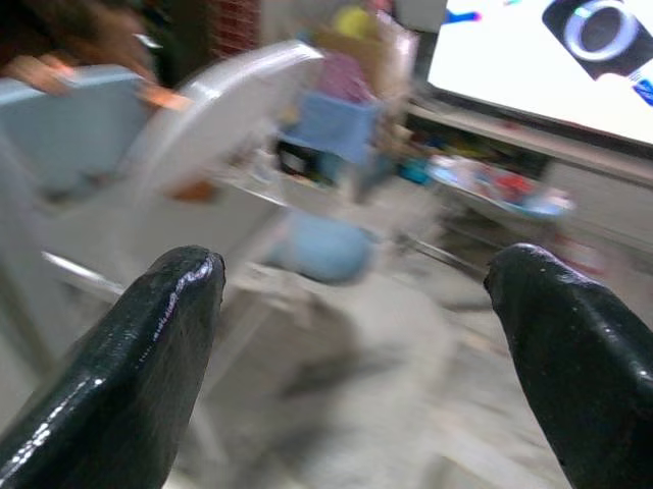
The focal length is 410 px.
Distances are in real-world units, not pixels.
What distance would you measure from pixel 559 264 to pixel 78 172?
3.076ft

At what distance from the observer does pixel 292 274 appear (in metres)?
1.058

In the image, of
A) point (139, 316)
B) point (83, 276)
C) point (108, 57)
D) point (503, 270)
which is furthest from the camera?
point (108, 57)

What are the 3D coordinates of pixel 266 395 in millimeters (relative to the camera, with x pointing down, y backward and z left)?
(368, -979, 141)

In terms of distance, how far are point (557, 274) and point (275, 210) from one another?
850 mm

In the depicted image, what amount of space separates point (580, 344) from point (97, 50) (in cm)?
101.4

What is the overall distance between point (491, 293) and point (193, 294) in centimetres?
7.3

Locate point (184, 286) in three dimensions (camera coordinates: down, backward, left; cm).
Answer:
(0.8, -7.6, 2.6)

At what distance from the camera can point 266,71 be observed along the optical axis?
0.531 metres

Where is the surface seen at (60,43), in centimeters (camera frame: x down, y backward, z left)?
(-40.9, -84.0, 54.5)

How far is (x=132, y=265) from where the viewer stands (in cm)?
59.3

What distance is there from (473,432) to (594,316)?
1034 millimetres

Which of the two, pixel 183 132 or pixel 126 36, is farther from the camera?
pixel 126 36

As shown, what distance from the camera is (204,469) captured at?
0.841m

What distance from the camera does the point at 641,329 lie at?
2.54 inches

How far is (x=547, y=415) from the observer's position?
80mm

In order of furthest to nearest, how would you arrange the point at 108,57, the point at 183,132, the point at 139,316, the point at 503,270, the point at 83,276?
the point at 108,57 → the point at 83,276 → the point at 183,132 → the point at 503,270 → the point at 139,316

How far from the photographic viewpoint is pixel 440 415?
38.81 inches

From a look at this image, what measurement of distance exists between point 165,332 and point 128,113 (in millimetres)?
952

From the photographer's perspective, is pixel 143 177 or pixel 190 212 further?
pixel 190 212

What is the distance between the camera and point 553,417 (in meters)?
0.078

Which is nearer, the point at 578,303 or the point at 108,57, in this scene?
the point at 578,303

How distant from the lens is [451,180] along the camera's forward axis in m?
1.250
